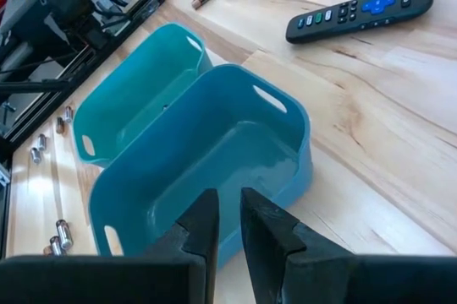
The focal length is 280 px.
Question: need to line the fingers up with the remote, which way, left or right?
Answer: right

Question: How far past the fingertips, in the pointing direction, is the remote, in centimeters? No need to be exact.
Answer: 23 cm

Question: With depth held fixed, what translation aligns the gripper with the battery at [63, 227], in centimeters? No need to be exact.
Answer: 22 cm to the left; 19 cm down

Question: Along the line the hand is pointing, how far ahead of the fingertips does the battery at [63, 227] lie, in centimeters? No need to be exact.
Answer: 25 cm

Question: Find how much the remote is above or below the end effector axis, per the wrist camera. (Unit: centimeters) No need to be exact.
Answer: 9 cm up

